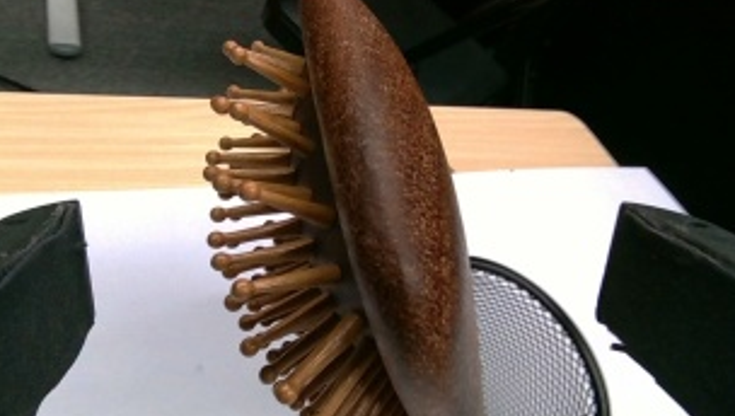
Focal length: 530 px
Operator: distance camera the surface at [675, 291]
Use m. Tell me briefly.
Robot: The surface at [675, 291] has a depth from the camera of 0.081 metres.
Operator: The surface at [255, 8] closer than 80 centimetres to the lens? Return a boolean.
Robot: false
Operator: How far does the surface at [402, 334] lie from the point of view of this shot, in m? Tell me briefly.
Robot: The surface at [402, 334] lies at roughly 0.062 metres from the camera.
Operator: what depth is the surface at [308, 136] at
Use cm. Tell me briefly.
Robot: Seen from the camera, the surface at [308, 136] lies at a depth of 8.8 centimetres.
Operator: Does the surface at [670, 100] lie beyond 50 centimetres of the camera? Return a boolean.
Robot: true
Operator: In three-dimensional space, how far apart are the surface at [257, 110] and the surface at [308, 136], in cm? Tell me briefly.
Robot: The distance of the surface at [257, 110] from the surface at [308, 136] is about 1.1 centimetres.
